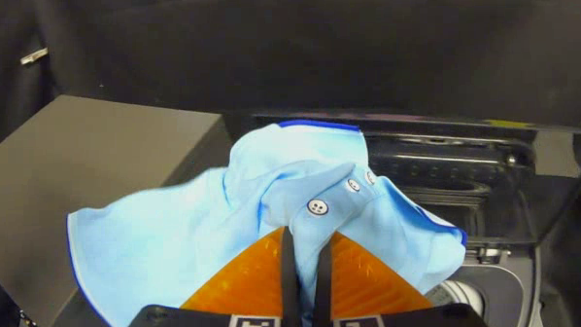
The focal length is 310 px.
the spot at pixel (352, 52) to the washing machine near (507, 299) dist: 27.0 inches
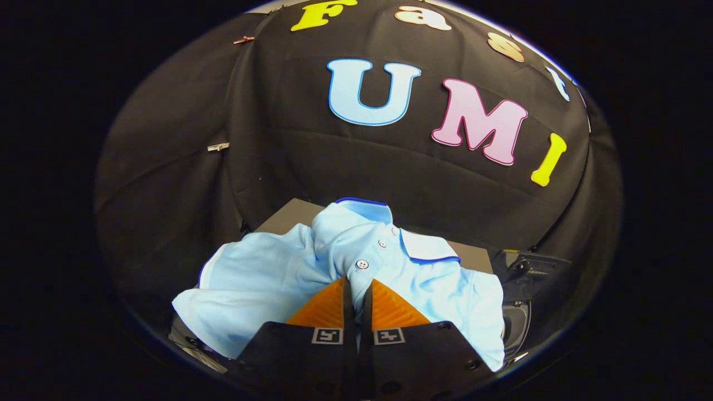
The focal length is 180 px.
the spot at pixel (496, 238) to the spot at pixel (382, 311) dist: 40.8 inches
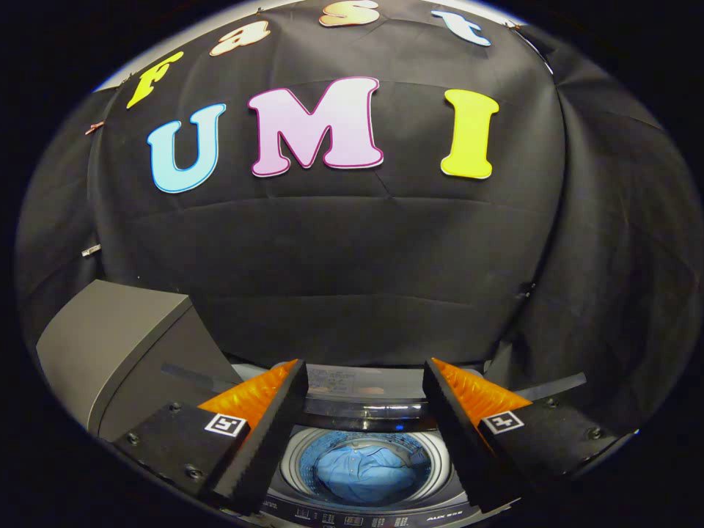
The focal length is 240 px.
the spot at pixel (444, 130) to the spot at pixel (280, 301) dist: 27.5 inches
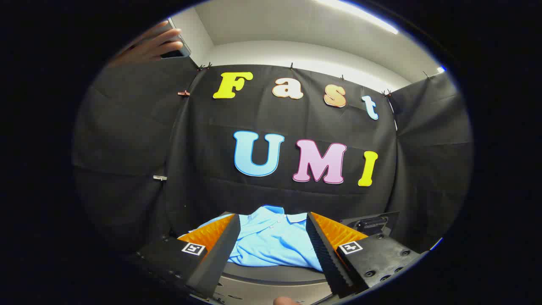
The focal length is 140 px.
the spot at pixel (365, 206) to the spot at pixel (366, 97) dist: 46.1 inches
